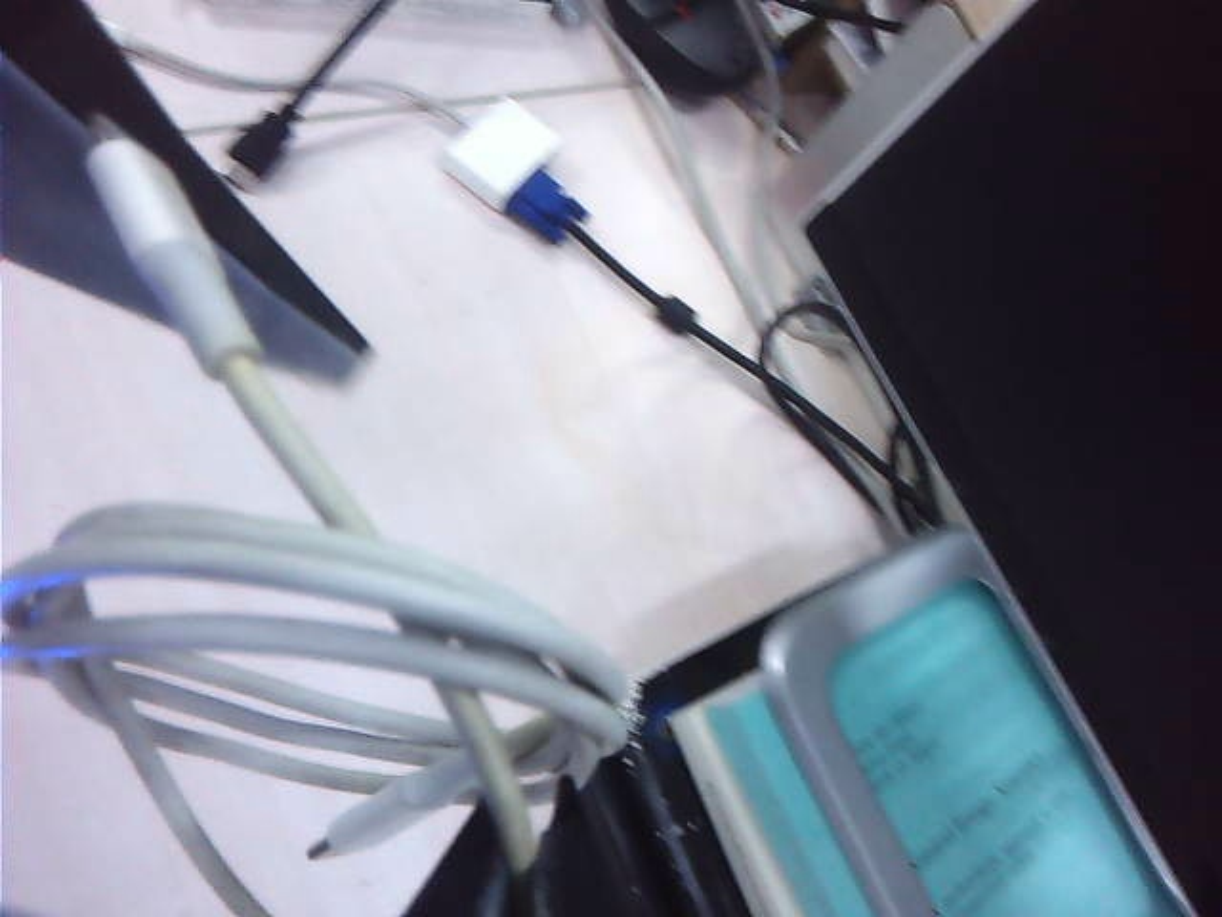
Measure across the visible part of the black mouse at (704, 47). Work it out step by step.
Real size ≈ 7.6 cm
Opposite edges: (631, 47), (753, 47)
Apparent size = 753 - 631 = 122 px
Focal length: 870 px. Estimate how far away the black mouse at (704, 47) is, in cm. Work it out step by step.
Distance = focal length * real size / apparent size = 870 * 7.6 / 122 = 54.2 cm
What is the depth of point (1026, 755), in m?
0.356
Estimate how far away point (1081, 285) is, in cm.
22.5
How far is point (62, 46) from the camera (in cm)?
10.3
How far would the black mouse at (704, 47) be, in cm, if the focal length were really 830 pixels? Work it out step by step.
Distance = focal length * real size / apparent size = 830 * 7.6 / 122 = 51.7 cm
